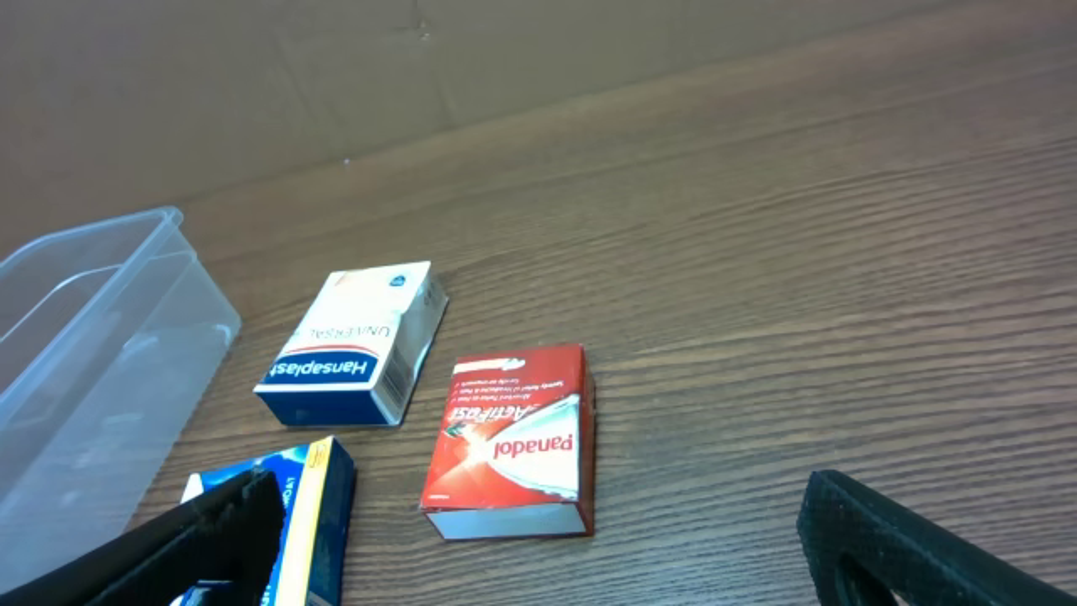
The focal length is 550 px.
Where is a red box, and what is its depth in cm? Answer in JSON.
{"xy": [510, 478], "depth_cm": 23.8}
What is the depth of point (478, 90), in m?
0.58
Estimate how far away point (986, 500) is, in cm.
21.1
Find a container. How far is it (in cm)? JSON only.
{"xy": [118, 313], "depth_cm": 31.1}
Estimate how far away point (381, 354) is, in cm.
30.5
